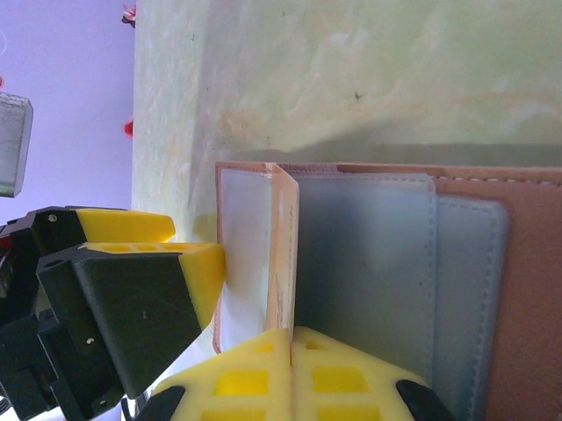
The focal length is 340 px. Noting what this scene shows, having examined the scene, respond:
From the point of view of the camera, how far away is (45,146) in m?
0.517

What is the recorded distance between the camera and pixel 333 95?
10.5 cm

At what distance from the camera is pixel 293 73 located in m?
0.124

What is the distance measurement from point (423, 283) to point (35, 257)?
18.1 cm

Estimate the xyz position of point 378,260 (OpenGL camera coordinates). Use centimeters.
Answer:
(2.4, -1.2, -8.7)

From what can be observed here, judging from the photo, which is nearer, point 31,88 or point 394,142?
point 394,142

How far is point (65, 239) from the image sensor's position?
209mm

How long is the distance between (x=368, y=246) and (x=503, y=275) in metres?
0.034

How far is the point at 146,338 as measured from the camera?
131 millimetres

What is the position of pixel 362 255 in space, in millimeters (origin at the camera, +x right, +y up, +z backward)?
(21, -12, -92)

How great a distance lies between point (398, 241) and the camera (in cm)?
8.1

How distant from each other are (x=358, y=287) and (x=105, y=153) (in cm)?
57.4

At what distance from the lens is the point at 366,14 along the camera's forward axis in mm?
92

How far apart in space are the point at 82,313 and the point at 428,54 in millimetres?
133

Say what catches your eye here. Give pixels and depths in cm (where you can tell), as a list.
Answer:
- open holder (527, 289): 5.8 cm
- card (282, 246)

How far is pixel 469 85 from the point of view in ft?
0.223

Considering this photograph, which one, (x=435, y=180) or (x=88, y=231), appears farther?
(x=88, y=231)

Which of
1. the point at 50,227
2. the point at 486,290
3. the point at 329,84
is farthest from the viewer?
the point at 50,227
